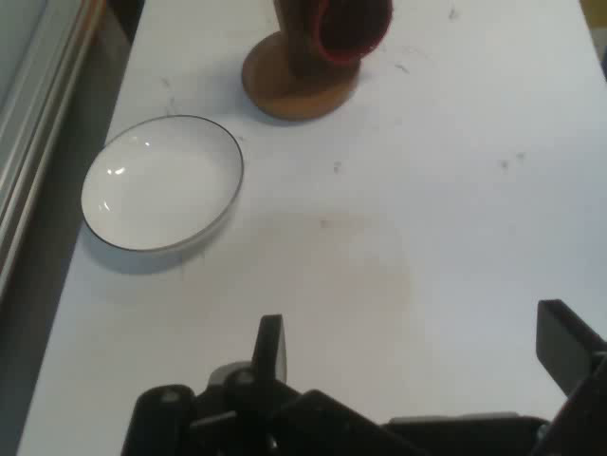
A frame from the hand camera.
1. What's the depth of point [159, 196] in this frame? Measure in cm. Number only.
63.6
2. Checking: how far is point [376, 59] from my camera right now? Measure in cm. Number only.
71.1
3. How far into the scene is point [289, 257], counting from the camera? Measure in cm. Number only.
58.4
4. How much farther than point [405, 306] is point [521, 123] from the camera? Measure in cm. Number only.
9.0
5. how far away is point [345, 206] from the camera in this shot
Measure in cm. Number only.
60.5
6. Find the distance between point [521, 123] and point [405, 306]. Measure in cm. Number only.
25.2
